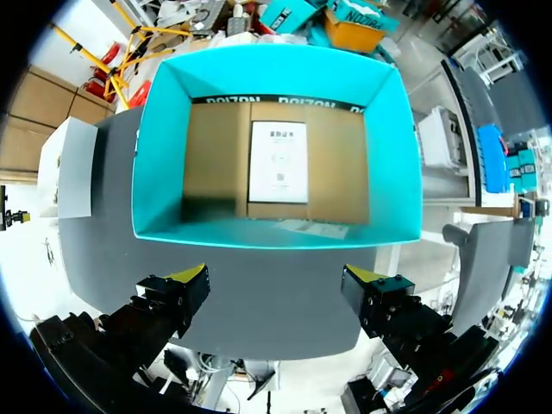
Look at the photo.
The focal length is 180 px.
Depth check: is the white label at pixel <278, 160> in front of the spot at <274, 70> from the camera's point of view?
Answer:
No.
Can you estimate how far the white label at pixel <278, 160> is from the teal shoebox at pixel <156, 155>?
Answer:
roughly 22.2 cm
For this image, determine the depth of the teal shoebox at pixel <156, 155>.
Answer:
The camera is 23.8 cm from the teal shoebox at pixel <156, 155>.
